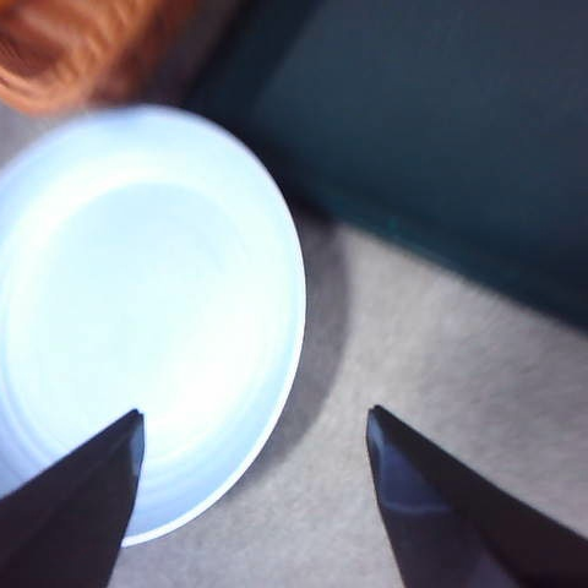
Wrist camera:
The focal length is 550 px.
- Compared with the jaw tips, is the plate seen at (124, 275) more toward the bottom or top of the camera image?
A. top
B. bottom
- A.
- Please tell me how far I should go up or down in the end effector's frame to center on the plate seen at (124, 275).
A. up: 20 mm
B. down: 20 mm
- B.
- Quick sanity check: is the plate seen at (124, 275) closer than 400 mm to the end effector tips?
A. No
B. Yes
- B.
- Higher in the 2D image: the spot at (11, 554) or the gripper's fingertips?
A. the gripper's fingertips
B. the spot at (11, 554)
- A.
